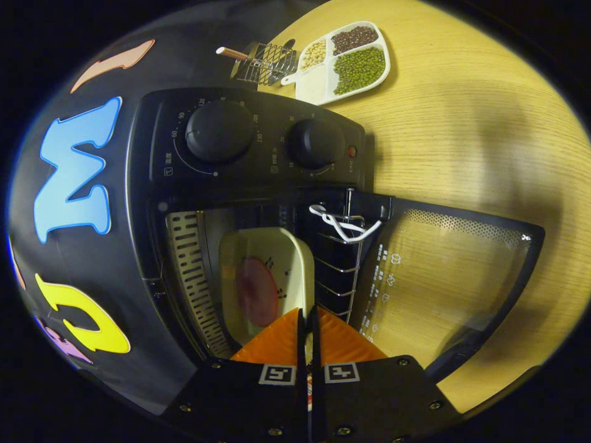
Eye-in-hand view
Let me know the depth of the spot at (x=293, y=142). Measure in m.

0.136 meters

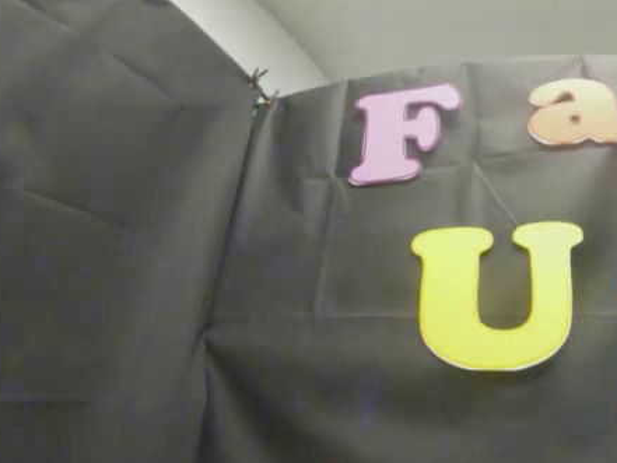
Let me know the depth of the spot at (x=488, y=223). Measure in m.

0.905 meters

